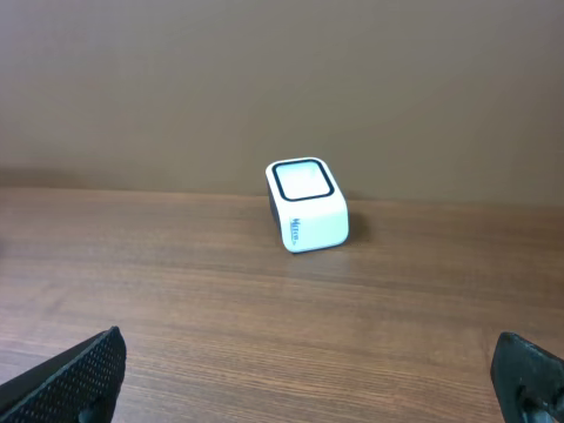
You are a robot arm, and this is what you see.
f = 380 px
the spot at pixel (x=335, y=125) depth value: 581 millimetres
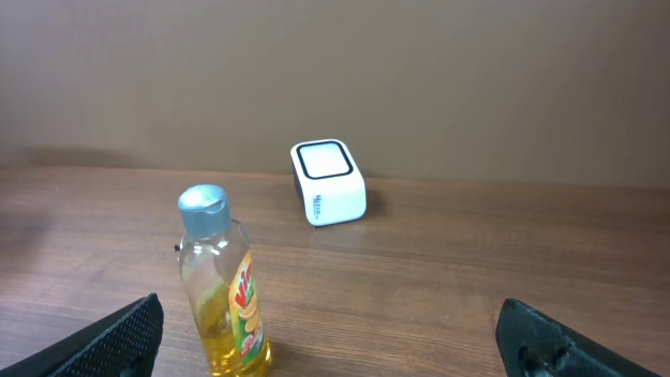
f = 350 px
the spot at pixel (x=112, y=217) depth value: 543 millimetres
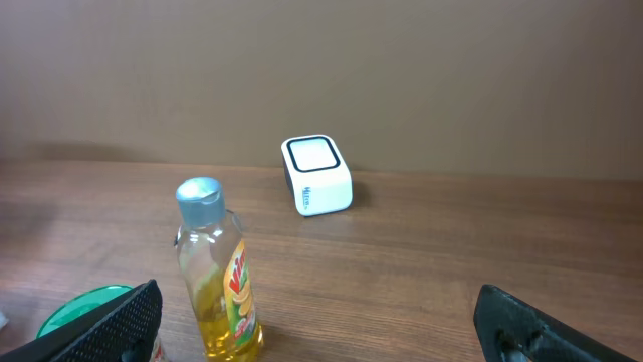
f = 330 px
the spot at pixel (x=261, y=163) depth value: 674 millimetres
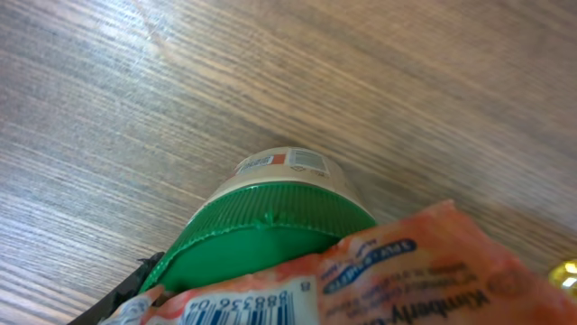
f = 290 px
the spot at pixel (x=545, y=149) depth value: 157 millimetres
